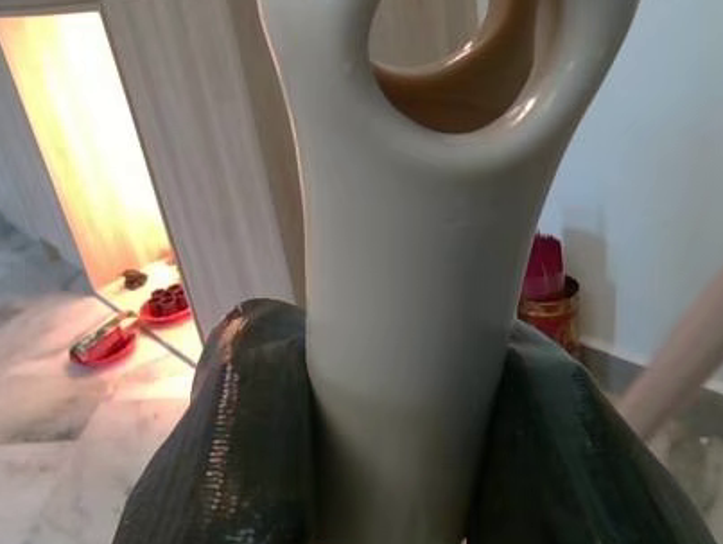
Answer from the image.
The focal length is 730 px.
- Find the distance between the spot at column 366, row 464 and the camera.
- About 75 millimetres
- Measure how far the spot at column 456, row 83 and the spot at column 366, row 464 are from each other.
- About 39 millimetres
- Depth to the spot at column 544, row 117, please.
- About 65 millimetres
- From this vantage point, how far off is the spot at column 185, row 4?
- About 899 millimetres
